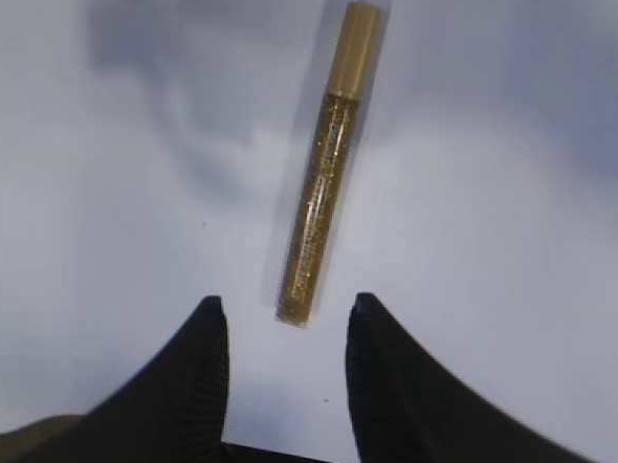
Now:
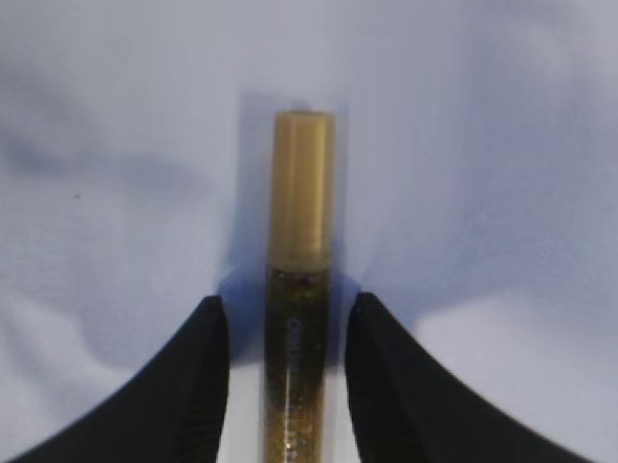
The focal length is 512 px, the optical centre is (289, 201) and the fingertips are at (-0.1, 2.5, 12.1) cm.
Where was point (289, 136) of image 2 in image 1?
[353, 19]
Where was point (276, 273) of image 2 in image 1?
[329, 96]
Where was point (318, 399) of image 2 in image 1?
[339, 178]
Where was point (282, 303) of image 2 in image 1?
[329, 114]
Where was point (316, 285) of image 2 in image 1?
[351, 108]
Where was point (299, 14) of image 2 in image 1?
out of view
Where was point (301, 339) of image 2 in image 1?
[336, 137]
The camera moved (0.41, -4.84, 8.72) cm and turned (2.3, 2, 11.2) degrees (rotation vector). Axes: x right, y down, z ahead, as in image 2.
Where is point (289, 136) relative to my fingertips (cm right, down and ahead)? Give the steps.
Same point in image 1: (353, 19)
Lens distortion: small
With the camera's turn undone = (353, 19) rotated by (-2.3, -2, -11.2) degrees = (300, 35)
Parallax in y = 35 - 136 = -101 px
Pixels from centre = 35 - 201 = -166 px
Depth = (focal length · move down - pixels from centre · move ahead) / parallax = (512 · (-4.84) - (-166) · 8.72) / (-101) = (-2478.08 - (-1447.52)) / (-101) = -1030.56 / (-101) = 10.2 cm
Right of the camera = (x - centre x) · depth / focal length = (289 - 289) · 10.2 / 512 = 0.0 cm
Down from the camera = (y - centre y) · depth / focal length = (136 - 201) · 10.2 / 512 = -1.3 cm
Offset = (right, down, depth) - fingertips = (0.0, -1.3, 10.2) - (-0.1, 2.5, 12.1) = (0.1, -3.8, -1.9) cm
Would the fingertips close on that exact spot? no
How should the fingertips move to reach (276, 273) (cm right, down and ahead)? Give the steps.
Same point in image 1: (329, 96)
Lens distortion: small
With the camera's turn undone = (329, 96) rotated by (-2.3, -2, -11.2) degrees = (292, 113)
Parallax in y = 113 - 273 = -160 px
Pixels from centre = 113 - 201 = -88 px
Depth = (focal length · move down - pixels from centre · move ahead) / parallax = (512 · (-4.84) - (-88) · 8.72) / (-160) = (-2478.08 - (-767.36)) / (-160) = -1710.72 / (-160) = 10.7 cm
Right of the camera = (x - centre x) · depth / focal length = (276 - 289) · 10.7 / 512 = -0.3 cm
Down from the camera = (y - centre y) · depth / focal length = (273 - 201) · 10.7 / 512 = 1.5 cm
Offset = (right, down, depth) - fingertips = (-0.3, 1.5, 10.7) - (-0.1, 2.5, 12.1) = (-0.2, -1.0, -1.4) cm
Would the fingertips close on that exact spot? maybe
